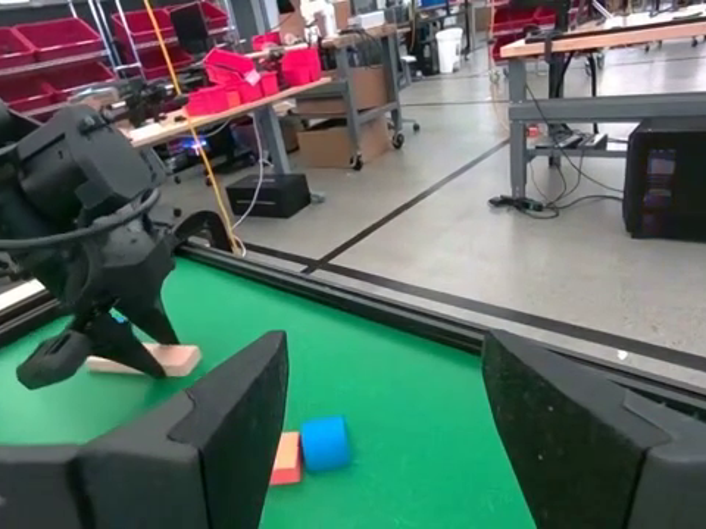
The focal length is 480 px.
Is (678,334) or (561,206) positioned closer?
(678,334)

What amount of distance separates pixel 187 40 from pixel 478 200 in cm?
284.9

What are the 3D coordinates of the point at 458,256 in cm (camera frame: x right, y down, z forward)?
(50.1, -3.8, 229.4)

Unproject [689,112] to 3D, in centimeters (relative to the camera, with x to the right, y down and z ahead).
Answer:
(135.4, -61.4, 194.5)

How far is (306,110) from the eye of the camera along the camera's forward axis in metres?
3.774

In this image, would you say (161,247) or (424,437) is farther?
(161,247)

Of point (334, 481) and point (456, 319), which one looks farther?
point (456, 319)

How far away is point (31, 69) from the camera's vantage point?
3496 millimetres

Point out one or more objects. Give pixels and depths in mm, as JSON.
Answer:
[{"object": "reddish block", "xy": [287, 459], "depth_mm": 311}, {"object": "blue cube", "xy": [325, 440], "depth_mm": 315}]

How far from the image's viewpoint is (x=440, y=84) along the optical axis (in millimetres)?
5764

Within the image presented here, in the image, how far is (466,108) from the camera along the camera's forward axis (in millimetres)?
5082

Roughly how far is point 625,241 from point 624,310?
1.834 feet

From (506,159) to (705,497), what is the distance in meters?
3.626

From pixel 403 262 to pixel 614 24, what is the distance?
1.346 meters

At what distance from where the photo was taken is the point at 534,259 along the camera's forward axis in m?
2.161

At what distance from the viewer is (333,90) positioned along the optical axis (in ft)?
11.569

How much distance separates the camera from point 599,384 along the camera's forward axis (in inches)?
2.96

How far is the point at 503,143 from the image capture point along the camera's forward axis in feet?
12.588
